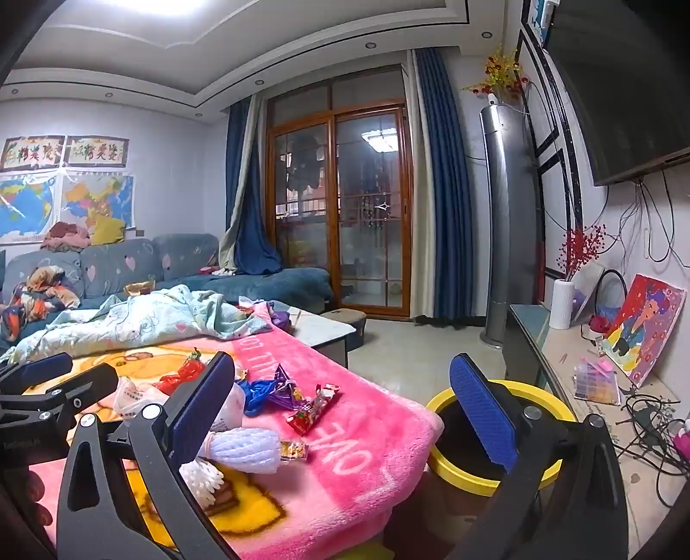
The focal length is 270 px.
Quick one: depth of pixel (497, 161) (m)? 1.52
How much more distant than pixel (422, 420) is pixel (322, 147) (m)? 2.37
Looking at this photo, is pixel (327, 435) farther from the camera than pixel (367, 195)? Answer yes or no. no
